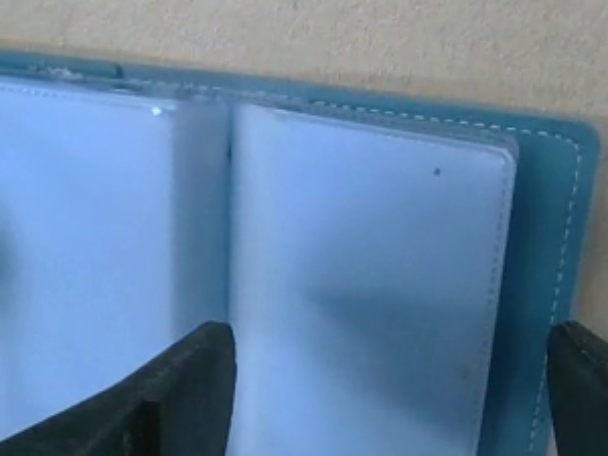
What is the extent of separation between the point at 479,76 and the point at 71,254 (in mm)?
96

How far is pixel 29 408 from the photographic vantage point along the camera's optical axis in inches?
7.85

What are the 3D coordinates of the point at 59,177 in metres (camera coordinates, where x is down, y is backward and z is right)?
(-0.011, -0.177, -0.052)

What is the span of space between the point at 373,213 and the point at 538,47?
0.046 m

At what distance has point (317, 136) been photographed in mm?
157

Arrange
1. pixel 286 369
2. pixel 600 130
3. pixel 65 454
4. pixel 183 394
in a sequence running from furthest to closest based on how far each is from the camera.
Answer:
pixel 286 369
pixel 600 130
pixel 183 394
pixel 65 454

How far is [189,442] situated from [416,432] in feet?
0.206

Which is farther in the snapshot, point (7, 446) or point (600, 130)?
point (600, 130)

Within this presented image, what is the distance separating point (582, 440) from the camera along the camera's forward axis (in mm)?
120

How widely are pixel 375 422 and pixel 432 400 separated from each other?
14 mm

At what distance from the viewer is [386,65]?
0.533 ft

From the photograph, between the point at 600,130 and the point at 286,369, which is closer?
the point at 600,130

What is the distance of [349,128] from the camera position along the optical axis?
0.154 meters

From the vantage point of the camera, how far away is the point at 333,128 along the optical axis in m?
0.155

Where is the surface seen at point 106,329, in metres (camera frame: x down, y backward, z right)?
(0.023, -0.185, -0.044)

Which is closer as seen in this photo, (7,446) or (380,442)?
(7,446)

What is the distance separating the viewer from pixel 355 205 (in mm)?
158

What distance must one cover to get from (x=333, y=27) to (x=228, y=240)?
0.051 m

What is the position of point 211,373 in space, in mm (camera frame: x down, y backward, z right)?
(24, -133, -15)

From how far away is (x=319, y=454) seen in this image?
17.8 centimetres

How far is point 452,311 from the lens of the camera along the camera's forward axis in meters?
0.155

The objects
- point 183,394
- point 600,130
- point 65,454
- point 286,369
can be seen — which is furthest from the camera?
point 286,369
